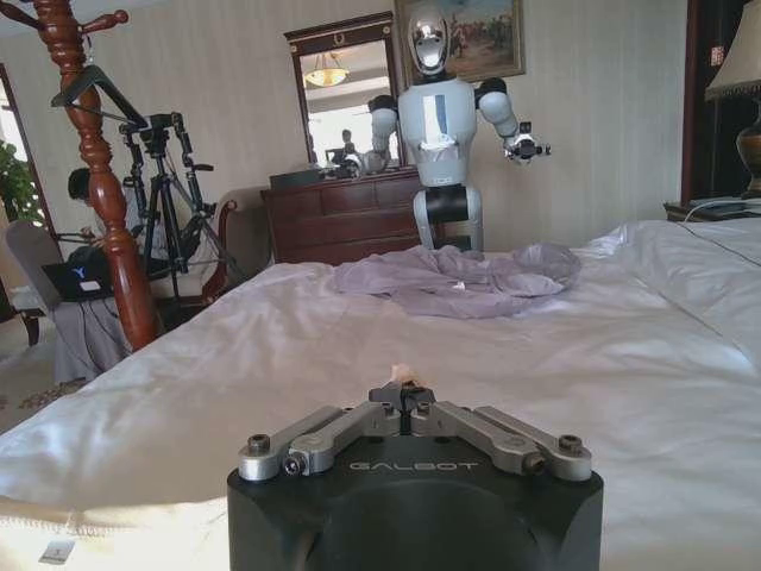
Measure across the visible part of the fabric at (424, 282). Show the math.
Real span ≈ 57.2 cm
Edges: (337, 284), (573, 280)
Apparent span = √((573 − 337)² + (284 − 280)²) = 236 px
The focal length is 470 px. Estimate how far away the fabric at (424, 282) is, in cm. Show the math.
Distance = focal length × real span / apparent span = 470 × 57.2 / 236 = 113.9 cm
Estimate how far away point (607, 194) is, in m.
3.179
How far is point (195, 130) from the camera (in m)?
3.560
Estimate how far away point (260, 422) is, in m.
0.577
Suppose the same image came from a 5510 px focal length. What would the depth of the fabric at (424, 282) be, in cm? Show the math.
Distance = focal length × real span / apparent span = 5510 × 57.2 / 236 = 1335.5 cm
